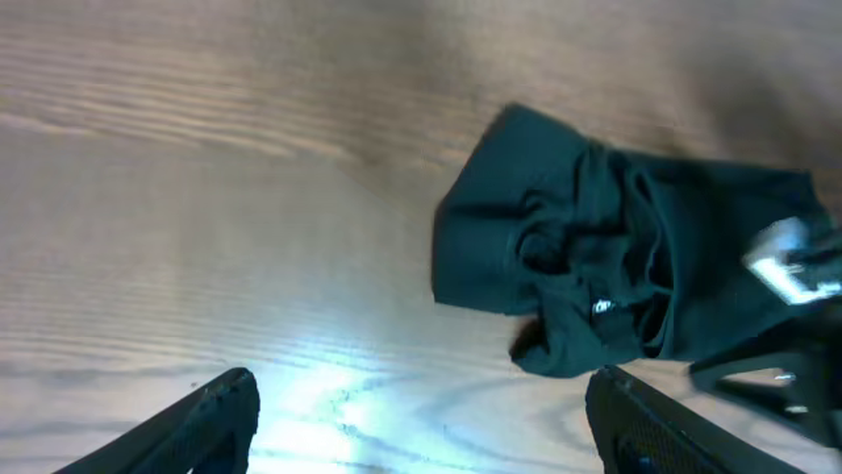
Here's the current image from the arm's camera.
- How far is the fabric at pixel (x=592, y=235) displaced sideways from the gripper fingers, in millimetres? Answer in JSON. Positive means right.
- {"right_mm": 150}
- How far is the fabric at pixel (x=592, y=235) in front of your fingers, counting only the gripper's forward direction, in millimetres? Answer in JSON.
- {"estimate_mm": 271}
